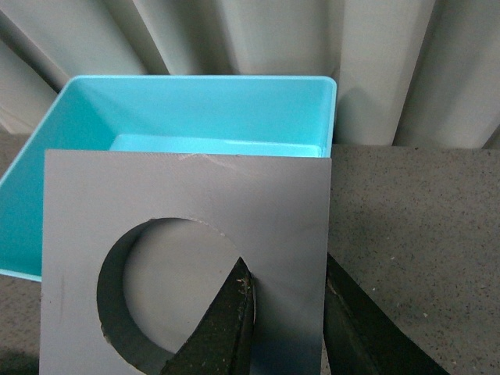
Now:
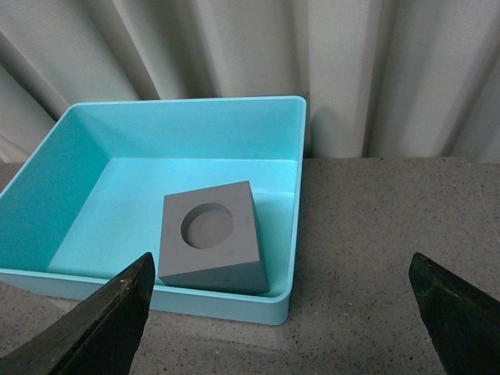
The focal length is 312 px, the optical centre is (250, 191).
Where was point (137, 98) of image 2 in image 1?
[144, 72]
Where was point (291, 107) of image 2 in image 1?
[319, 89]
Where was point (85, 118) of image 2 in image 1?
[88, 92]
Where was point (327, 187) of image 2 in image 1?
[353, 180]
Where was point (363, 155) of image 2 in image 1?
[395, 144]
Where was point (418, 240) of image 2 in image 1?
[451, 247]
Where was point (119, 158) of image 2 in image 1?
[126, 134]
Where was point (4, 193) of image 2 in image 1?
[3, 180]
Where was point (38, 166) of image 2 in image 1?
[39, 148]
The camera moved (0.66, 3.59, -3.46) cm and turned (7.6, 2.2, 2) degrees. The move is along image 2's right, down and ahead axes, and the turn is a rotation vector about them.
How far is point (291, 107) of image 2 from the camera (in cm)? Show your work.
Match in image 1: (319, 89)
Lens distortion: small
Without the rotation = (319, 89) rotated by (-7.6, -2.2, -2) degrees = (302, 132)
Disparity in y = 132 - 107 = 25 px
Pixels from centre = 132 - 191 = -59 px
Depth = (focal length × move down - pixels from centre × move ahead) / disparity = (312 × 3.59 - (-59) × (-3.46)) / 25 = (1120.08 - 204.14) / 25 = 915.94 / 25 = 36.6 cm
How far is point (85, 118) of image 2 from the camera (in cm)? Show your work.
Match in image 1: (88, 92)
Lens distortion: small
Without the rotation = (88, 92) rotated by (-7.6, -2.2, -2) degrees = (75, 140)
Disparity in y = 140 - 118 = 22 px
Pixels from centre = 140 - 191 = -51 px
Depth = (focal length × move down - pixels from centre × move ahead) / disparity = (312 × 3.59 - (-51) × (-3.46)) / 22 = (1120.08 - 176.46) / 22 = 943.62 / 22 = 42.9 cm
